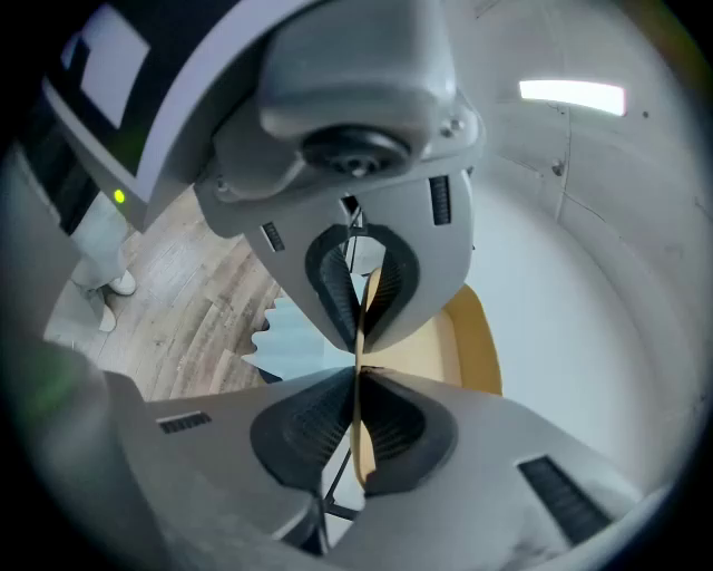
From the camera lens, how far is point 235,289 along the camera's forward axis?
1.015 metres

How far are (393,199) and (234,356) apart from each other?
1256 millimetres

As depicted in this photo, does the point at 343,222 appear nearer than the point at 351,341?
Yes

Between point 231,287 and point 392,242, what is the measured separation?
1.266m

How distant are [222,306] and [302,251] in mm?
1181

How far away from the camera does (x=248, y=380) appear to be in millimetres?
915

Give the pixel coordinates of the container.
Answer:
[474,334]

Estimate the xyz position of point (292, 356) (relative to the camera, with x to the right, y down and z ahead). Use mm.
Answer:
(-281, 318, 661)

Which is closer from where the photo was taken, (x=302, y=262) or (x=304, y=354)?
(x=302, y=262)

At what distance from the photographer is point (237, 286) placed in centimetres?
103.4

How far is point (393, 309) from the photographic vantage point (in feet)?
0.328

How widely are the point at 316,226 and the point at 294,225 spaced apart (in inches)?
0.45

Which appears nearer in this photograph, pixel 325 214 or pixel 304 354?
pixel 325 214

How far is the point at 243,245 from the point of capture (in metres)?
1.140

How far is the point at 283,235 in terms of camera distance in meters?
0.082

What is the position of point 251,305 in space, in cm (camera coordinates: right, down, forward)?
(-77.5, 16.5, 109.8)

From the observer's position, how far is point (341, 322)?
0.365ft

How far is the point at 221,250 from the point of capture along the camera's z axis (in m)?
0.963
